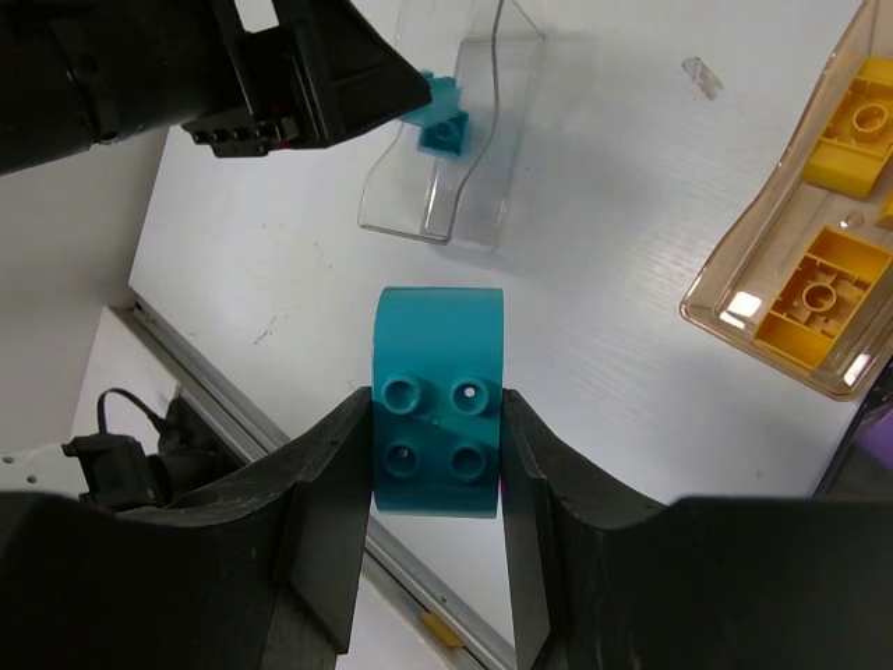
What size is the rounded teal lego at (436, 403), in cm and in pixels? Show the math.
Actual size ≈ 5.6 cm
Endpoints: (434, 514), (440, 288)
Size in pixels = √((440 - 434)² + (514 - 288)²) = 226 px
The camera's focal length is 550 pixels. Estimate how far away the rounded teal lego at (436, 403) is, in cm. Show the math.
Distance from the camera = focal length · actual size / size in pixels = 550 · 5.6 / 226 = 13.6 cm
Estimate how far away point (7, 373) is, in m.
0.637
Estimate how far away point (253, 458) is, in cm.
52.1
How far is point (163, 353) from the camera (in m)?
0.626
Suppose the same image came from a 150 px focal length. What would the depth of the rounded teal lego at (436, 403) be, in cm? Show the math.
Distance from the camera = focal length · actual size / size in pixels = 150 · 5.6 / 226 = 3.7 cm
